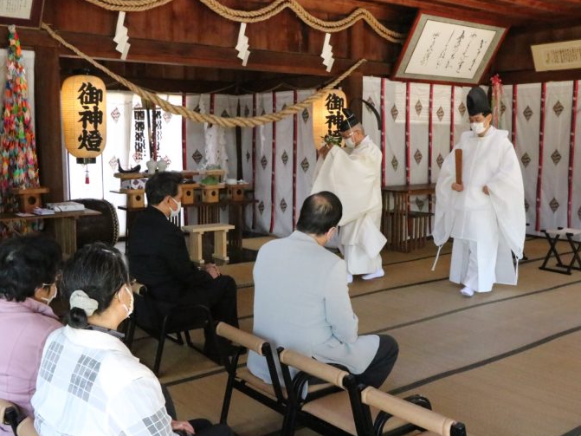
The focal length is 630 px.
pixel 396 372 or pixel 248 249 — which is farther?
pixel 248 249

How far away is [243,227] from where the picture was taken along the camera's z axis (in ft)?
28.8

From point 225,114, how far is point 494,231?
4479mm

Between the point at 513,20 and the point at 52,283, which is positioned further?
the point at 513,20

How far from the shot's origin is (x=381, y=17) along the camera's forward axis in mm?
7041

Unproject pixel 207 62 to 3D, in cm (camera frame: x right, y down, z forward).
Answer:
(-77, -143, 579)

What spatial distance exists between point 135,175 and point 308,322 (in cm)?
515

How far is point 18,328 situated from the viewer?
1.91 meters

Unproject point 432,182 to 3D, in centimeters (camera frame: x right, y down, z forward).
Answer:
(181, -45, 799)

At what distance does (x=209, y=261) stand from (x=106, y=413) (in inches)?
210

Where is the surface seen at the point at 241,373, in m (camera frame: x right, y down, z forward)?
(-0.20, 0.63, 2.56)

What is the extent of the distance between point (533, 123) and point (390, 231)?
2.40 meters

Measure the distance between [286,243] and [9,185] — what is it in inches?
125

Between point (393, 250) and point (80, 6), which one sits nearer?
point (80, 6)

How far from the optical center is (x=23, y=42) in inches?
187

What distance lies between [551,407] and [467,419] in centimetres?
45

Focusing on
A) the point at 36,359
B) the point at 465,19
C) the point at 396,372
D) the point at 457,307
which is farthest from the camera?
the point at 465,19

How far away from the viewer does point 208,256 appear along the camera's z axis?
22.9 feet

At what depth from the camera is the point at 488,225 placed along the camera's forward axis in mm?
5251

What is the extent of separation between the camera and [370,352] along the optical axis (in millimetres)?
2449

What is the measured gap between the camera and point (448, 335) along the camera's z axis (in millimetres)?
4074

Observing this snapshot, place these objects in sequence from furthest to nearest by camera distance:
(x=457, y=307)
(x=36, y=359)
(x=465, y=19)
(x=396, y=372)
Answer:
(x=465, y=19) → (x=457, y=307) → (x=396, y=372) → (x=36, y=359)

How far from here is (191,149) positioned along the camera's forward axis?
8476 mm
